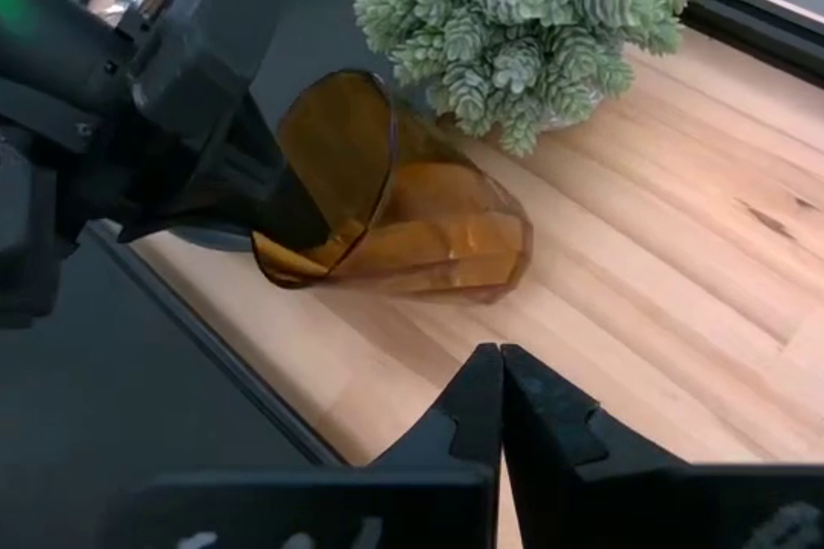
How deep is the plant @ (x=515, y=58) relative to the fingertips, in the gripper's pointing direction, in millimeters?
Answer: 135
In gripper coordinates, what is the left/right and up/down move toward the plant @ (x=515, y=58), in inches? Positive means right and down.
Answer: (+0.6, -2.7)
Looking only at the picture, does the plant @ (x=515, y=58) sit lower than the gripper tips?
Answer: no
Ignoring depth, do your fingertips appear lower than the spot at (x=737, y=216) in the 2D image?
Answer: yes
